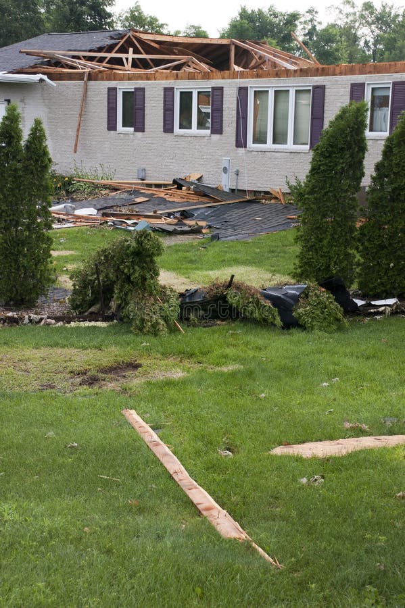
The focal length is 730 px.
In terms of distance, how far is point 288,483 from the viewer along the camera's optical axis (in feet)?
16.5

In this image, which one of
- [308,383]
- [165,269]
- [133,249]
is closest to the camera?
[308,383]

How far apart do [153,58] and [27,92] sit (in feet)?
15.1

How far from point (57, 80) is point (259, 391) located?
68.3 ft

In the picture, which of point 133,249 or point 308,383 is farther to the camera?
point 133,249

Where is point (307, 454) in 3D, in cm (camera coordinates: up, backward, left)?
(-114, -554, -79)

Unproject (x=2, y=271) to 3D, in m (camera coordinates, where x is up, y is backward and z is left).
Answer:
(0.46, -10.20, 2.79)

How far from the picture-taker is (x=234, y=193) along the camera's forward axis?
22219 millimetres

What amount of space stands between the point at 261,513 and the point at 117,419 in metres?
1.98

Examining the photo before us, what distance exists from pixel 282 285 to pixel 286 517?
5925mm

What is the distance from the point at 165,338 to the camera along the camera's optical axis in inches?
346

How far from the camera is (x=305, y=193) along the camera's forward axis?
10445 millimetres

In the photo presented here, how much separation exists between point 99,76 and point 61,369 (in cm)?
1846

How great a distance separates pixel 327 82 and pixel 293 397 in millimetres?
15055

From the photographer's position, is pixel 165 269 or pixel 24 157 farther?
pixel 165 269

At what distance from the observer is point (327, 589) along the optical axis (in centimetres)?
373

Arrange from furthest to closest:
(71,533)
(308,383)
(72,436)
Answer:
(308,383) > (72,436) > (71,533)

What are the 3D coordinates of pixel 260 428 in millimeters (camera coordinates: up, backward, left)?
(-1036, -6074, -483)

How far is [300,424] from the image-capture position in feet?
20.2

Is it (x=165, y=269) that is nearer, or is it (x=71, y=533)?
(x=71, y=533)

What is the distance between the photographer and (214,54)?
27.3 m

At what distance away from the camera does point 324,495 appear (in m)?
4.80

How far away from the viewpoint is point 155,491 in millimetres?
4852
